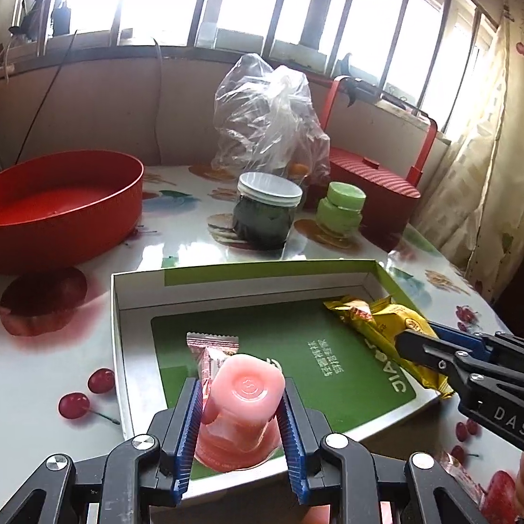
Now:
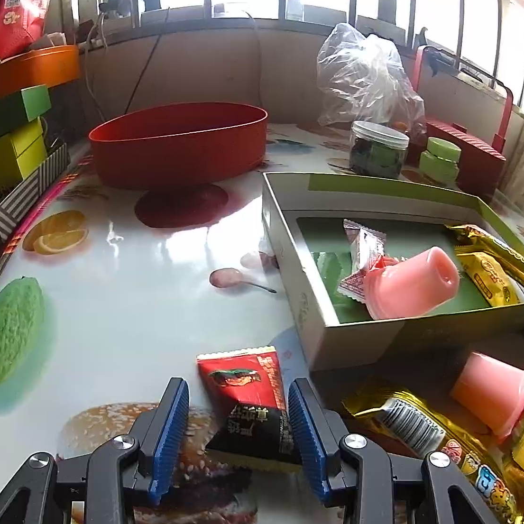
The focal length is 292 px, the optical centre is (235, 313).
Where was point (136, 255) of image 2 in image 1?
[0, 369]
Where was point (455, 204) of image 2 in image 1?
[347, 271]
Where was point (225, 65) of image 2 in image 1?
[122, 100]
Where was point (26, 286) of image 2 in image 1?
out of view
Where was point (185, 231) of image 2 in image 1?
[43, 339]
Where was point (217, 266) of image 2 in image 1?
[68, 388]
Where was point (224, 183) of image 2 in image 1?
[89, 266]
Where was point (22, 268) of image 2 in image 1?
out of view
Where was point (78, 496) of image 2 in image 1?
on the gripper
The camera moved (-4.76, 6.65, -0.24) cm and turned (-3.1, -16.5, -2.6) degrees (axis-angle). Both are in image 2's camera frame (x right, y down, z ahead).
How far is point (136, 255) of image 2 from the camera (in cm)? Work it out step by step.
In image 1: (0, 369)
Lens distortion: too large to triangulate
Depth ≈ 19.6 cm
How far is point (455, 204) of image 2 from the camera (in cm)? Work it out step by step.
In image 1: (347, 271)
Lens distortion: too large to triangulate
Depth ≈ 22.3 cm
